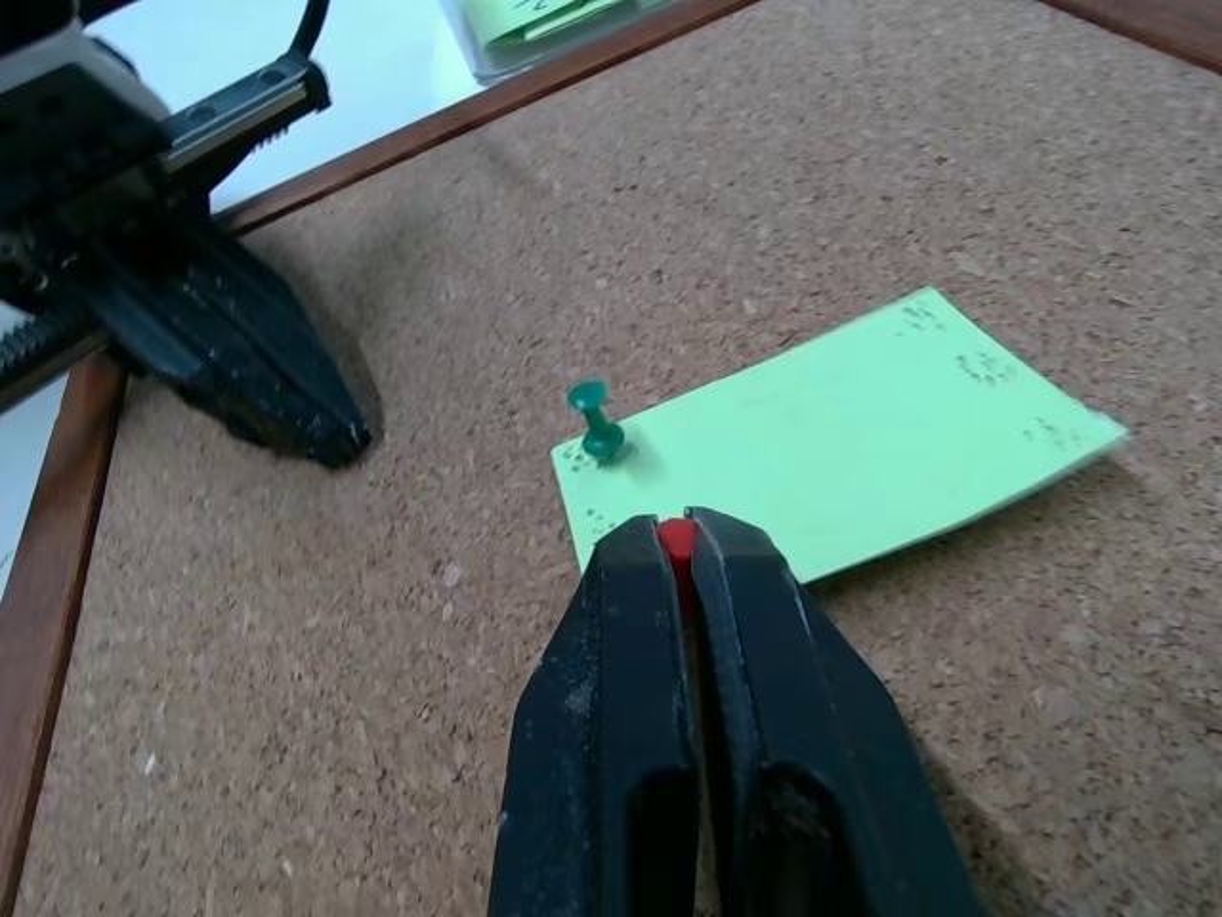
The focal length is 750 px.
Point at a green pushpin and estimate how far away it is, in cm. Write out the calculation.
Position in the image: (596, 426)
Edges: (580, 382), (610, 459)
Apparent size = √((610 - 580)² + (459 - 382)²) = 83 px
True size ≈ 1.5 cm
Depth = focal length · true size / apparent size = 750 · 1.5 / 83 = 13.6 cm
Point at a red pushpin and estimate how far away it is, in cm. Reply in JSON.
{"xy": [673, 541], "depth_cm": 9.6}
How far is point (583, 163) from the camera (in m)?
0.201
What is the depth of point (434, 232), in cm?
20.2
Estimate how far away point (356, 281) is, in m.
0.198
